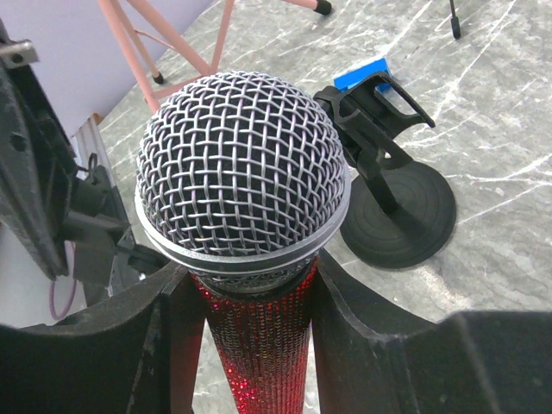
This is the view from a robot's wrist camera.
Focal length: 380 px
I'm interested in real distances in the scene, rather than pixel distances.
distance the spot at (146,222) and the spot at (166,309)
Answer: 22 millimetres.
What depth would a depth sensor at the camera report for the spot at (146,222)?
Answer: 86 millimetres.
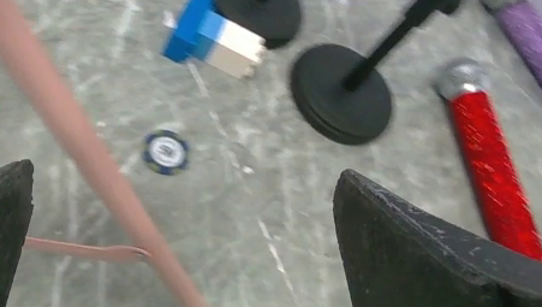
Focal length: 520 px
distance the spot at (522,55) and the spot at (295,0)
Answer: 355 millimetres.
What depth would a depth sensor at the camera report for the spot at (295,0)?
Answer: 556 millimetres.
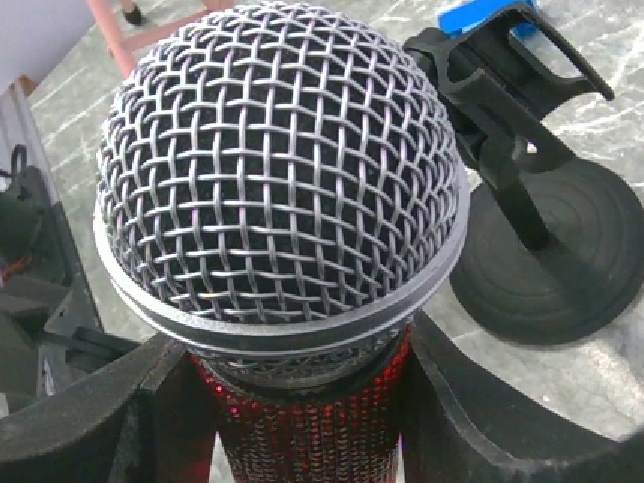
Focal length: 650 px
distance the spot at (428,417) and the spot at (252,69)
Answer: 56 millimetres.
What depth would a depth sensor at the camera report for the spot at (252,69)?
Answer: 79 millimetres.
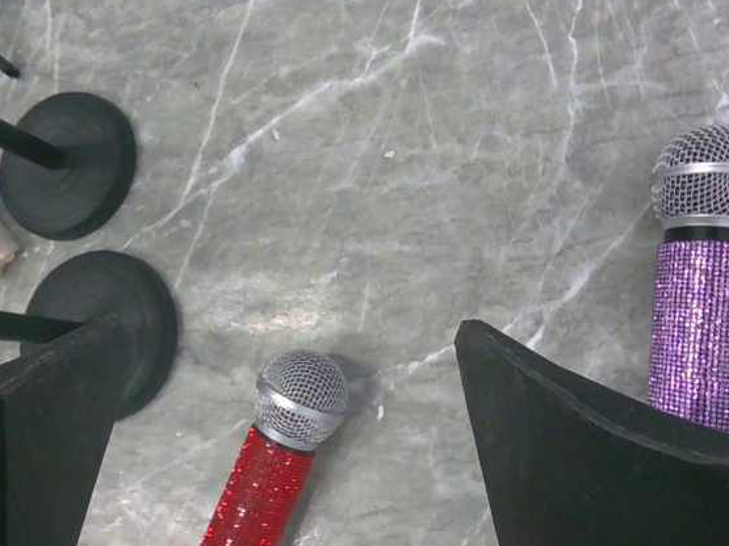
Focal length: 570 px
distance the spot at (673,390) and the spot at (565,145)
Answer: 141 millimetres.
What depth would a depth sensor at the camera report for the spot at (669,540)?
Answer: 65 millimetres.
